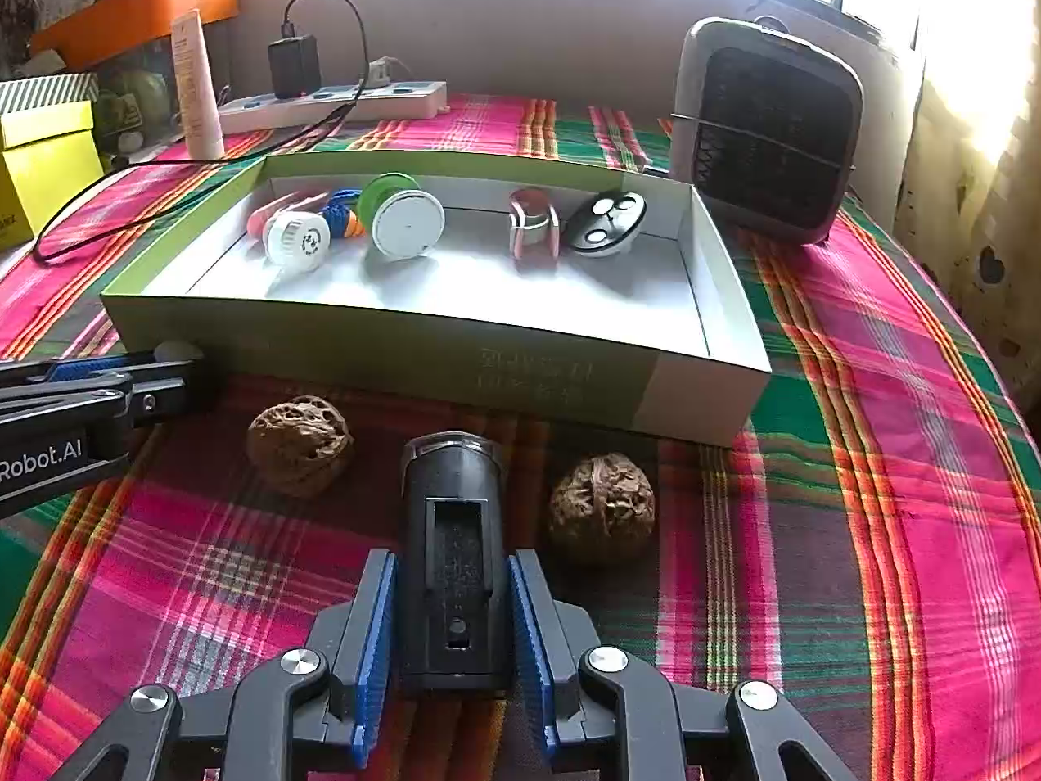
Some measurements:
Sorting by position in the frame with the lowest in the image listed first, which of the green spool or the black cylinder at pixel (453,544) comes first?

The black cylinder.

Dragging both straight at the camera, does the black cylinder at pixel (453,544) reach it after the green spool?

No.

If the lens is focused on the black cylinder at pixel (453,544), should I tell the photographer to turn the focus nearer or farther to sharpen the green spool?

Farther.

